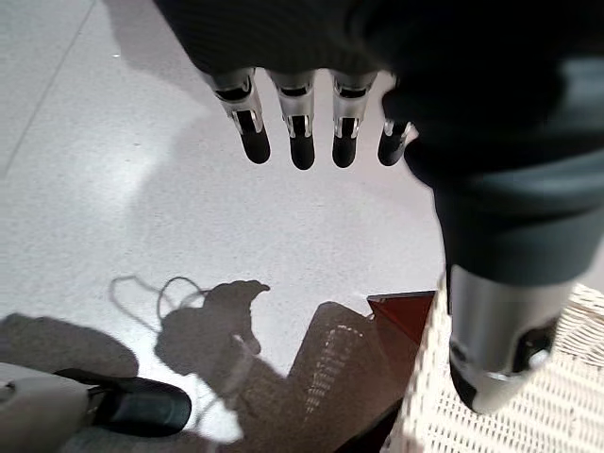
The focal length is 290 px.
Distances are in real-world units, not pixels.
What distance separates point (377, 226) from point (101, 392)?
58.9cm

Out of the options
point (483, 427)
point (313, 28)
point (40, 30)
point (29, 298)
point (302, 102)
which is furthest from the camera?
point (40, 30)

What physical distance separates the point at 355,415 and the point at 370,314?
0.616ft

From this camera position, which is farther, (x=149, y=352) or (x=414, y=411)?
(x=149, y=352)

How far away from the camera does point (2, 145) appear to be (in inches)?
18.18

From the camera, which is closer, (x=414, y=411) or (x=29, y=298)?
(x=414, y=411)

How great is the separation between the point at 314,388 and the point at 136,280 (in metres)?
0.353

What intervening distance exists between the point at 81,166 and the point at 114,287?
0.216 m

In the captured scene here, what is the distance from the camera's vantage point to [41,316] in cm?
41.7

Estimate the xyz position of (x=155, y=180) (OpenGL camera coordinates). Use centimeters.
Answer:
(-27.7, 11.4, -53.4)

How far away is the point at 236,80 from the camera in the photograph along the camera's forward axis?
0.107 meters

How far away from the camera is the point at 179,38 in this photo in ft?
0.254

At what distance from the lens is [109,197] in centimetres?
49.8

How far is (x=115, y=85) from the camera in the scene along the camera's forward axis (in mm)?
564

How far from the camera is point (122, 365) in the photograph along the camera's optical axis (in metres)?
0.438

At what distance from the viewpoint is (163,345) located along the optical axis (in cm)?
46.5

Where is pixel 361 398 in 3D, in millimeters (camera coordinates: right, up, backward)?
(99, -289, -552)
